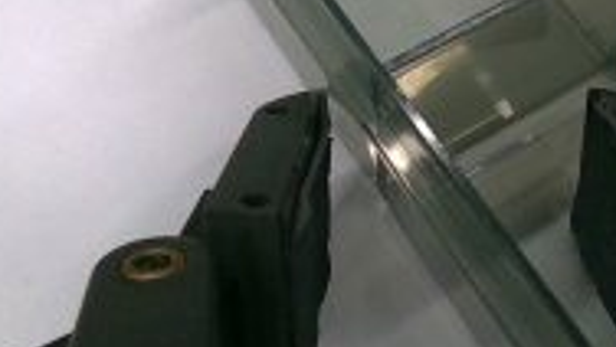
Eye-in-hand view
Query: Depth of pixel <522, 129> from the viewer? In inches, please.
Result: 4.4
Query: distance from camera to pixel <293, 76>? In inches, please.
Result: 4.8
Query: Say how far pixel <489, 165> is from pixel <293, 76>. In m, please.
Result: 0.036
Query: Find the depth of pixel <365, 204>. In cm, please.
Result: 11.1
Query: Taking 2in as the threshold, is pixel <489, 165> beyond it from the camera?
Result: Yep.
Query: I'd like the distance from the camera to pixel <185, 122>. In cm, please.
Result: 12.0
